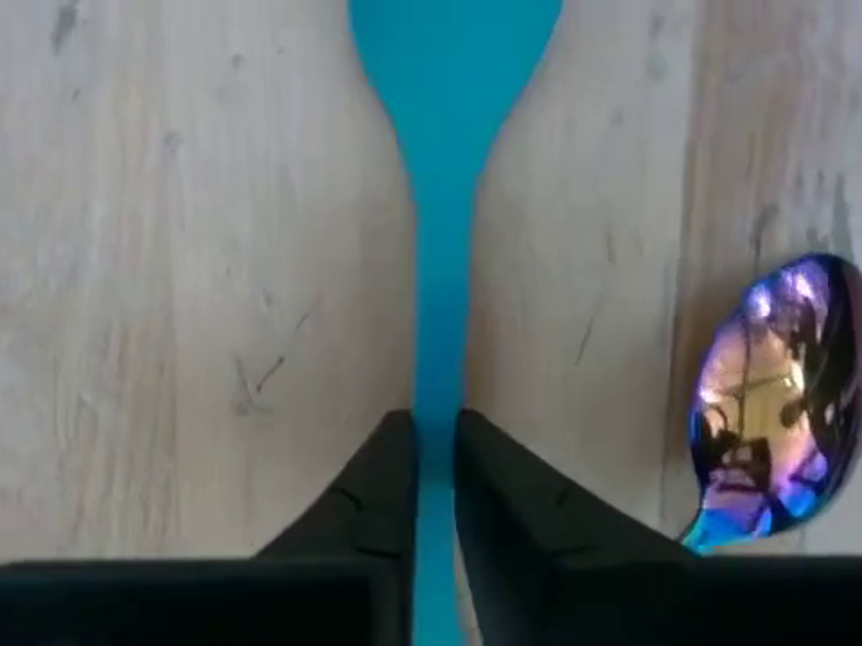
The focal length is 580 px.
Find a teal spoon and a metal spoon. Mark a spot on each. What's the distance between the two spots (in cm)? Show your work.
Teal spoon: at (449, 51), depth ≈ 8.3 cm
Metal spoon: at (789, 375), depth ≈ 8.8 cm
Gap in the image plane ≈ 7.1 cm
Depth gap = 8.8 − 8.3 = 0.5 cm
Distance = √(gap in the image plane² + depth gap²) = √(7.1² + 0.5²) = 7.1 cm
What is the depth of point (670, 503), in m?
0.096
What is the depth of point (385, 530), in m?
0.063
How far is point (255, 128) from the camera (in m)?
0.086
